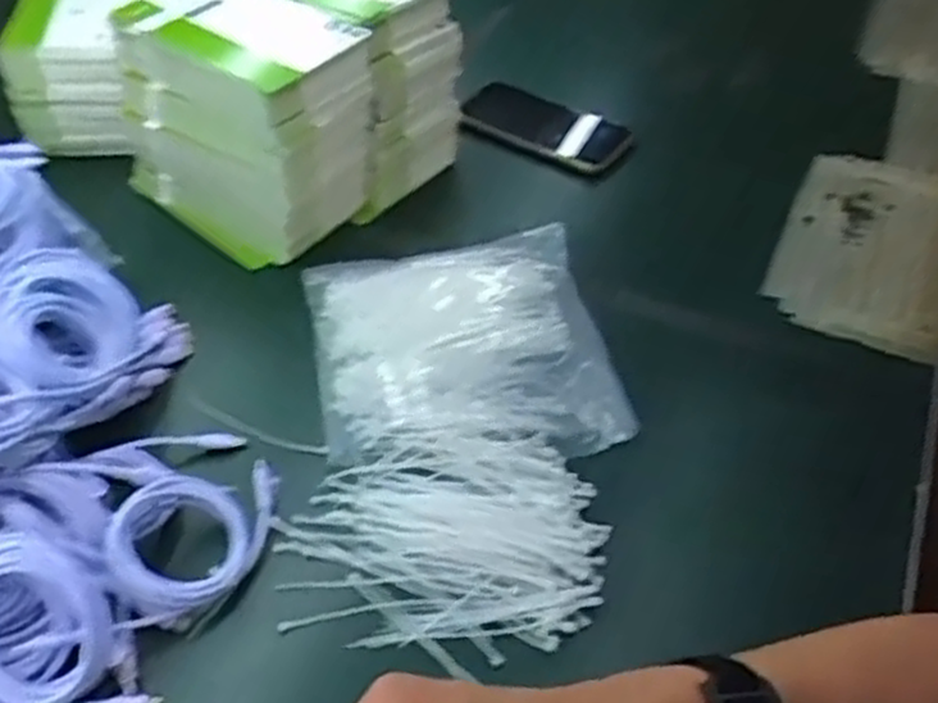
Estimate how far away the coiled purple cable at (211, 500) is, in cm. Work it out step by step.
Edges: (104, 537), (266, 537)
Real size ≈ 9.6 cm
Apparent size = 266 - 104 = 162 px
Focal length ≈ 950 px
Depth = focal length · real size / apparent size = 950 · 9.6 / 162 = 56.3 cm
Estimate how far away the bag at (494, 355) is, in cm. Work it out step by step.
Edges: (319, 395), (605, 344)
Real size ≈ 20.5 cm
Apparent size = √((605 - 319)² + (395 - 344)²) = 291 px
Depth = focal length · real size / apparent size = 950 · 20.5 / 291 = 66.9 cm
